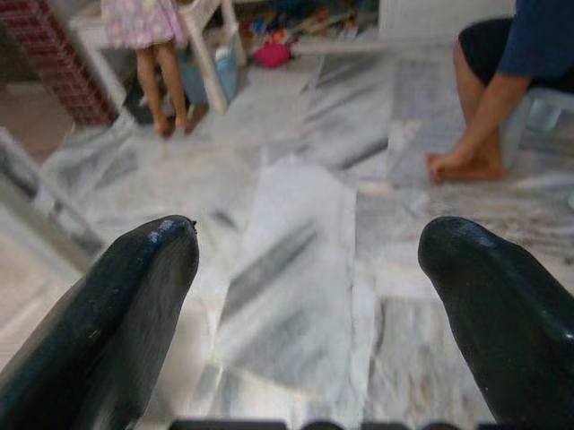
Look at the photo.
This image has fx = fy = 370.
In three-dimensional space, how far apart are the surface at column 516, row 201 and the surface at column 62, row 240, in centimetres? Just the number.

108.2

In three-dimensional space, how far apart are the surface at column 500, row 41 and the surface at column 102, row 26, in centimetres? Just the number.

125.3

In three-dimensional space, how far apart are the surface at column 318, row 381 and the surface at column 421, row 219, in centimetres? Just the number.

50.4

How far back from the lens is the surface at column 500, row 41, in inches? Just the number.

32.9

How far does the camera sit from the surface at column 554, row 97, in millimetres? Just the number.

854

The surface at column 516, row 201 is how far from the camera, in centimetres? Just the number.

100.3

